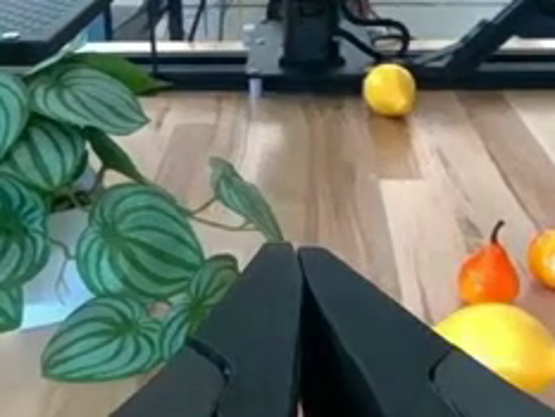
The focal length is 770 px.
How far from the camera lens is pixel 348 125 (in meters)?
0.71

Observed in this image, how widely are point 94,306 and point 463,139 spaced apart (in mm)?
417

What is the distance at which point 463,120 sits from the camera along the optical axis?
0.72m

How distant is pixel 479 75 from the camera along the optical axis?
81.3 cm

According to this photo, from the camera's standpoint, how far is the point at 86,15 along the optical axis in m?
0.50

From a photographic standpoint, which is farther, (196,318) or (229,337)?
(196,318)

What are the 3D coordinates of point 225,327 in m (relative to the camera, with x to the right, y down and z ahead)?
(-0.006, 0.012, 0.080)

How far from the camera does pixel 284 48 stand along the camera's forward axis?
79.5 cm

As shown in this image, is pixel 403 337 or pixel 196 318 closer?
pixel 403 337

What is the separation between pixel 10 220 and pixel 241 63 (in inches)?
21.22

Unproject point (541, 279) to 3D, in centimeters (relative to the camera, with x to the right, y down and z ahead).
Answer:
(15.1, 4.0, 45.7)

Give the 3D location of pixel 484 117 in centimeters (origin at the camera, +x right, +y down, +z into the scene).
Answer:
(19.1, -8.5, 72.7)

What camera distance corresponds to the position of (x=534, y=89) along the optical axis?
80.2 cm

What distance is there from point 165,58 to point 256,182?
32.5 cm

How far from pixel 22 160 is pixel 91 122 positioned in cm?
3.8

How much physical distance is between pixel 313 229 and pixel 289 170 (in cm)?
10.7

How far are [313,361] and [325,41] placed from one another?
70.6 cm

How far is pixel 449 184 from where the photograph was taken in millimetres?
595

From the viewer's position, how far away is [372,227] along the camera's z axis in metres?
0.53

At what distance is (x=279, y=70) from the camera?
0.80 meters
